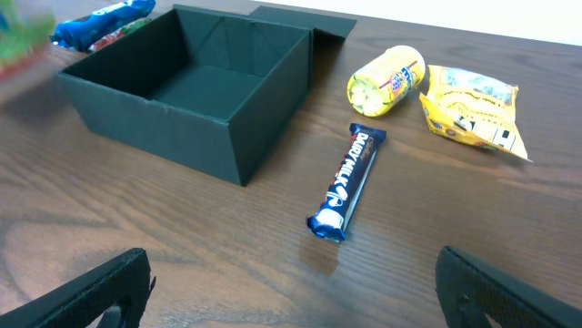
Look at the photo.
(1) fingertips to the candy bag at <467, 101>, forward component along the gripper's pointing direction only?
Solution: Close to 23.1 centimeters.
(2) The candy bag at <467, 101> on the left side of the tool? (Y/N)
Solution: N
